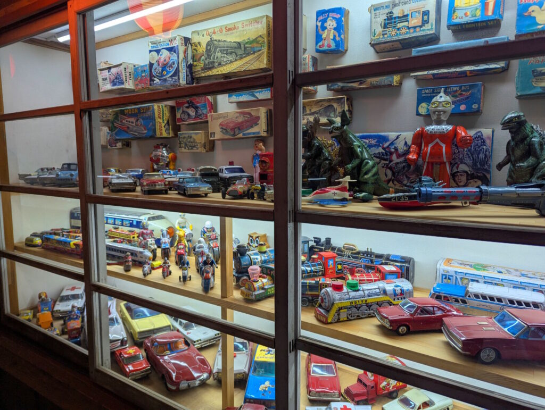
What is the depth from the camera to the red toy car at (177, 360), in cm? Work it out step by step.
Edges: (157, 334), (195, 387)
True size across the line of sight ≈ 24.3 cm
Apparent size = √((195 − 157)² + (387 − 334)²) = 65 px
Focal length ≈ 380 px
Distance = focal length × true size / apparent size = 380 × 24.3 / 65 = 142.1 cm
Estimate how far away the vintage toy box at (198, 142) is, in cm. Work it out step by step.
Edges: (178, 141), (214, 141)
True size across the line of sight ≈ 16.2 cm
Apparent size = 214 − 178 = 36 px
Distance = focal length × true size / apparent size = 380 × 16.2 / 36 = 171.0 cm
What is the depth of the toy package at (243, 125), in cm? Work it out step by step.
Edges: (208, 125), (271, 121)
True size across the line of sight ≈ 26.2 cm
Apparent size = √((271 − 208)² + (125 − 121)²) = 63 px
Distance = focal length × true size / apparent size = 380 × 26.2 / 63 = 158.0 cm
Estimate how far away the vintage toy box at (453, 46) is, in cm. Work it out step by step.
Edges: (410, 74), (509, 61)
True size across the line of sight ≈ 28.7 cm
Apparent size = √((509 − 410)² + (74 − 61)²) = 100 px
Distance = focal length × true size / apparent size = 380 × 28.7 / 100 = 109.1 cm
